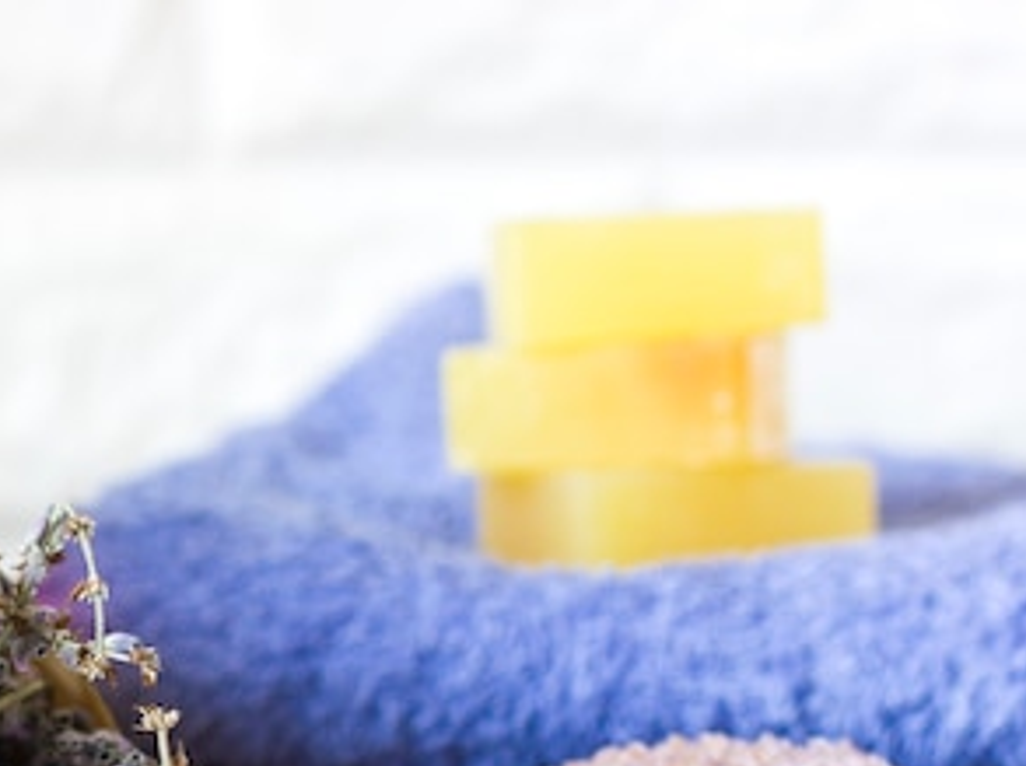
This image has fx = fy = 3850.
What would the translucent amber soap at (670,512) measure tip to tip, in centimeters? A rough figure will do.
About 8cm.
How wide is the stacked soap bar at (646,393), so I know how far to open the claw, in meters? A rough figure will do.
I'd estimate 0.07m.
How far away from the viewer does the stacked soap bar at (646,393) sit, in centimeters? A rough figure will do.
Approximately 74cm.
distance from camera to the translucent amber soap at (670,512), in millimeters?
The camera is 733mm from the translucent amber soap at (670,512).
